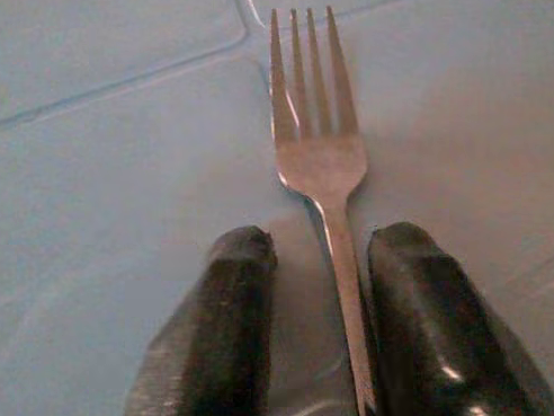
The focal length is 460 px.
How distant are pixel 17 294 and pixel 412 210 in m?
0.093

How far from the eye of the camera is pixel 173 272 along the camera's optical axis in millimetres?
104

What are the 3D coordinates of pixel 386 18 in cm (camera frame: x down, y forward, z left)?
(-6.1, 14.6, -3.5)

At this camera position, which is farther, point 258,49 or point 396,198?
point 258,49

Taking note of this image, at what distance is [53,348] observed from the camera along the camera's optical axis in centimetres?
9.7

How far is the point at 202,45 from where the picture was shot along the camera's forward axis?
14.7 centimetres

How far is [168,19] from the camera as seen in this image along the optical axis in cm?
15.7

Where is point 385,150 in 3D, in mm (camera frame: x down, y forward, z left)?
(-15, 116, -28)

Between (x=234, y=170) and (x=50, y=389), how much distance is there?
2.44 inches

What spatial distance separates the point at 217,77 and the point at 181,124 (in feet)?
0.066

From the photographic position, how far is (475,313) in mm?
62

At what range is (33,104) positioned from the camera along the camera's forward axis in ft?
0.458

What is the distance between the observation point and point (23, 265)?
11.1cm

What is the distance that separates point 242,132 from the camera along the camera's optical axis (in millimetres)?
124

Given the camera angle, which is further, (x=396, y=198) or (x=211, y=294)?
(x=396, y=198)

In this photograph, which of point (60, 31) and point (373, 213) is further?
point (60, 31)

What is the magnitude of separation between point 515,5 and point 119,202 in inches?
5.38

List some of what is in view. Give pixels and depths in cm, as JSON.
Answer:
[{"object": "silver metal fork", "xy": [314, 136], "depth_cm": 12.0}]
